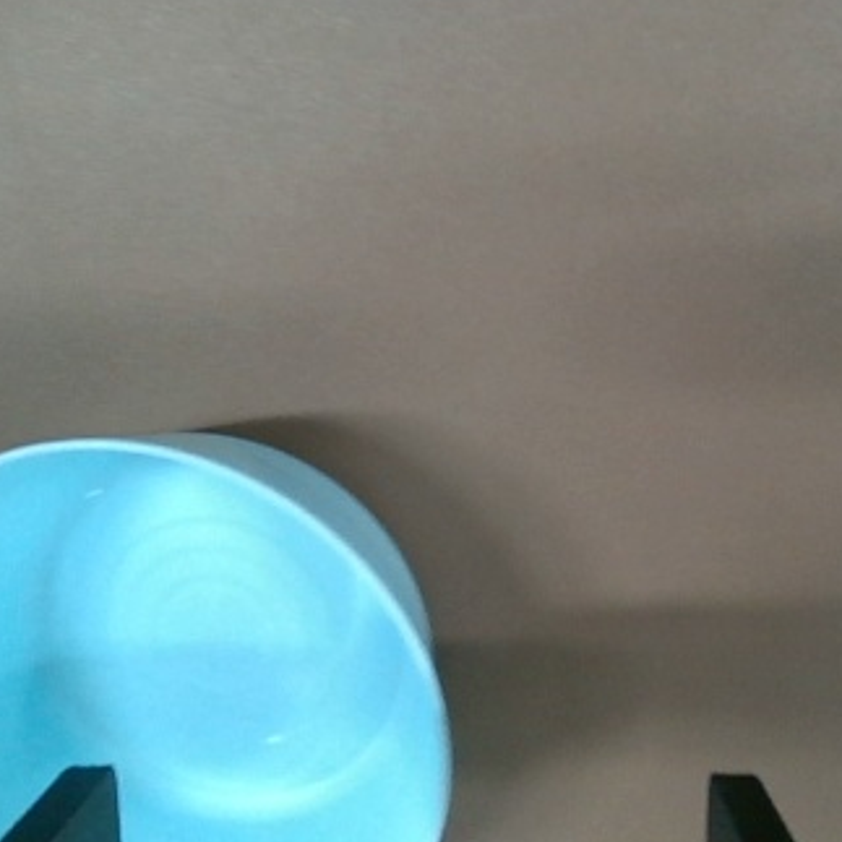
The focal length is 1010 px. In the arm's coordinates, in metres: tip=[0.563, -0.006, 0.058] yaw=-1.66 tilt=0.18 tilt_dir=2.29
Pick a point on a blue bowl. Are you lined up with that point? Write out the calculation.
Blue bowl: at (178, 608)
Where the gripper would land: (471, 632)
Error right in the picture ~ -0.066 m
Error up in the picture ~ 0.004 m
Picture right, in the arm's axes = (cos(yaw), sin(yaw)) = (cos(-1.66), sin(-1.66)) = (-0.089, -0.996)
Picture up, in the arm's axes = (-sin(yaw), cos(yaw)) = (0.996, -0.089)
Move = error right * picture right + error up * picture up = -0.066 * (-0.089, -0.996) + 0.004 * (0.996, -0.089) = (0.010, 0.065) m
Goal = tip + move = (0.563, -0.006) + (0.010, 0.065) = (0.573, 0.059) m
Distance to move = sqrt(0.010**2 + 0.065**2) = 0.066 m
Lined up (within 0.02 m)? 0.066 >= 0.02, so no
